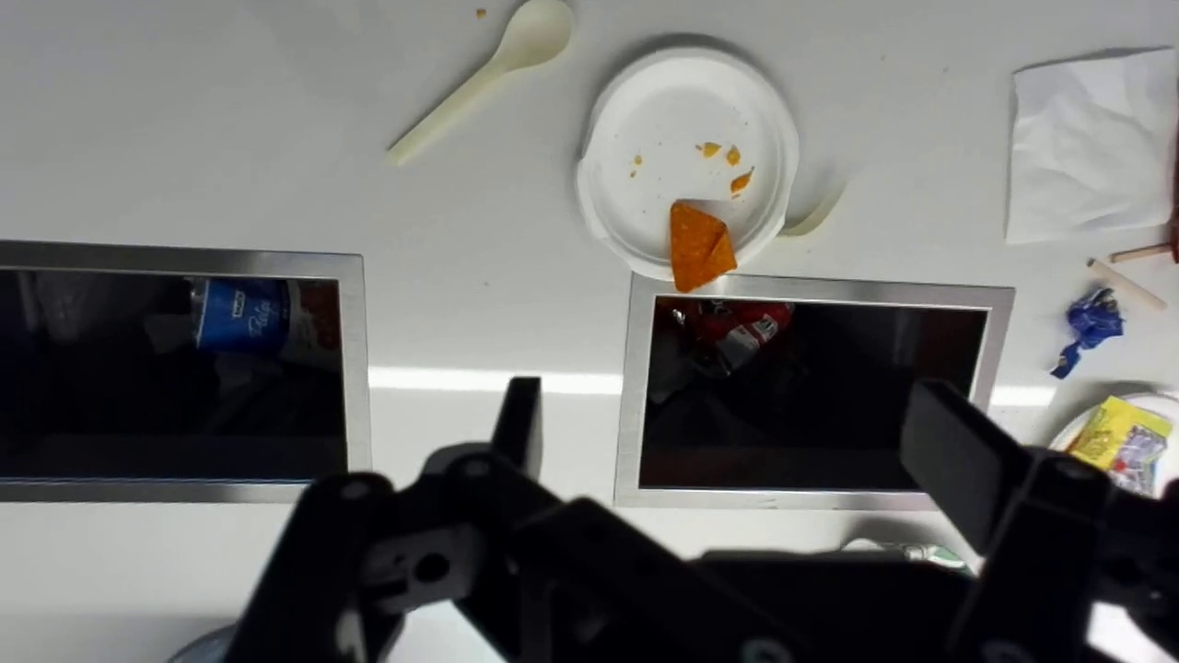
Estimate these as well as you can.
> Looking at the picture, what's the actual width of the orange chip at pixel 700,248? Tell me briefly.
About 4.1 cm, judging by the image.
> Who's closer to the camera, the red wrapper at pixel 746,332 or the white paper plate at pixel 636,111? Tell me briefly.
Should be the white paper plate.
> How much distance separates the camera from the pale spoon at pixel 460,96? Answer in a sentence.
I'd say 42.7 cm.
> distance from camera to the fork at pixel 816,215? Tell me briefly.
Approximately 46.7 cm.
